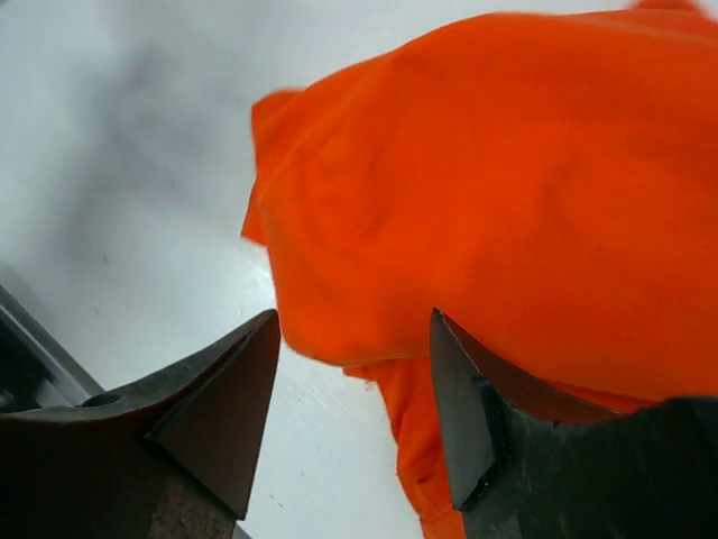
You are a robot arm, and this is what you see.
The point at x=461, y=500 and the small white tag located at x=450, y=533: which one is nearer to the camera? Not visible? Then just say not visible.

not visible

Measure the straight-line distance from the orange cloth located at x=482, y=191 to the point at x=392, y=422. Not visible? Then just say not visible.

5.2 inches.

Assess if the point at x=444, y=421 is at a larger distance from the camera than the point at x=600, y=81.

No.

